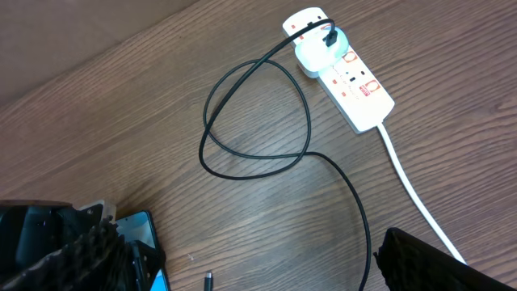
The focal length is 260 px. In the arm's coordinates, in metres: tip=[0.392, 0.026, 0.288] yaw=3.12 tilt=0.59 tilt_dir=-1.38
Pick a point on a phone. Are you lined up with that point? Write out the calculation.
Phone: at (135, 226)
Spot straight below the gripper: (284, 197)
Offset right in the image ≈ -0.229 m
Offset up in the image ≈ -0.048 m
Image right, in the arm's axes = (cos(yaw), sin(yaw)) = (cos(3.12), sin(3.12)) = (-1.000, 0.022)
Image up, in the arm's axes = (-sin(yaw), cos(yaw)) = (-0.022, -1.000)
Move = offset right · image right + offset up · image up = -0.229 · (-1.000, 0.022) + (-0.048) · (-0.022, -1.000) = (0.230, 0.043) m
Target = tip + move = (0.392, 0.026) + (0.230, 0.043) = (0.622, 0.069) m
Distance to move = √(0.230² + 0.043²) = 0.234 m
Lined up (within 0.02 m)? 0.234 ≥ 0.02, so no
